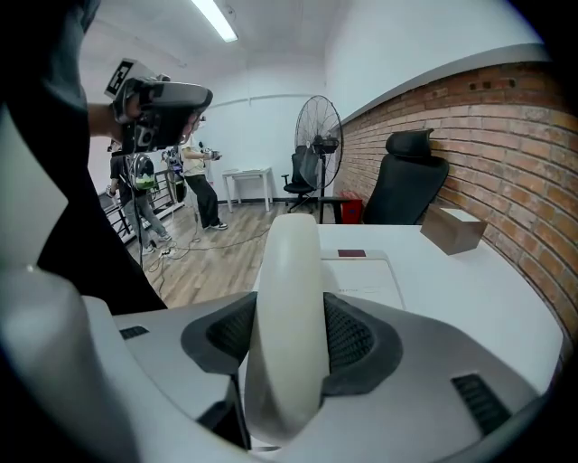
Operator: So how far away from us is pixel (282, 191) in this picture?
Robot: 113.8 inches.
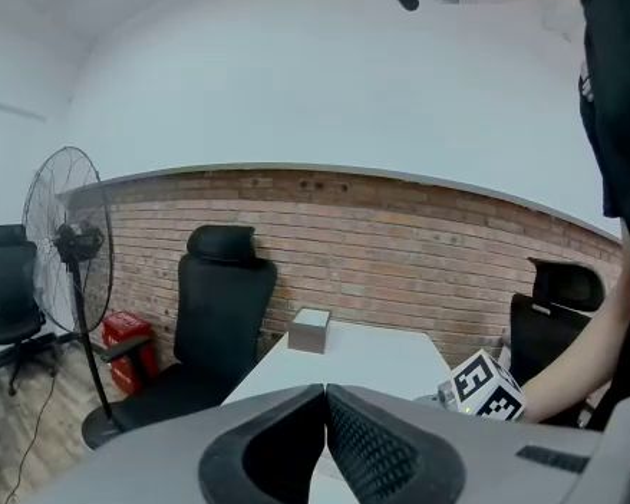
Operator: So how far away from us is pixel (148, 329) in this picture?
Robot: 44.4 inches.
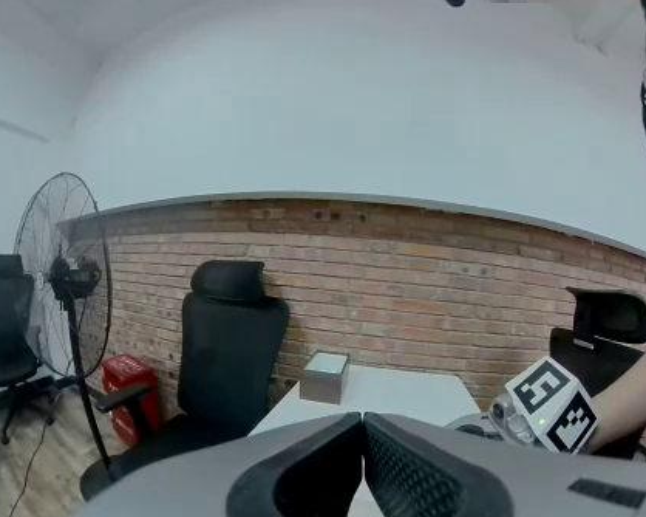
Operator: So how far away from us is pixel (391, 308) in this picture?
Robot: 36.2 inches.
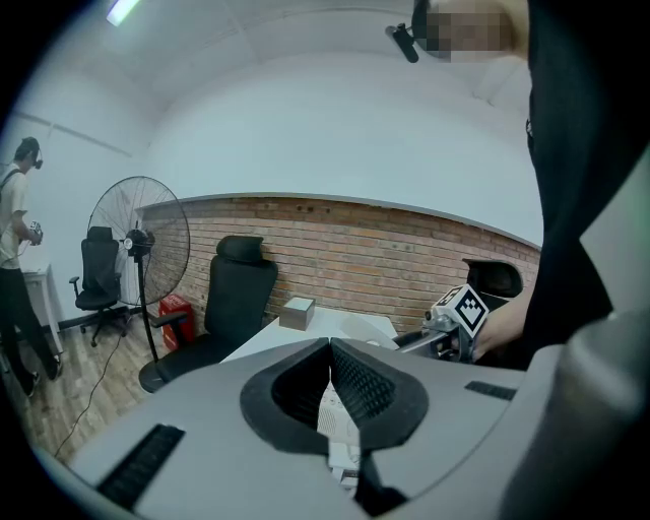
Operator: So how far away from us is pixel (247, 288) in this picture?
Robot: 35.1 inches.
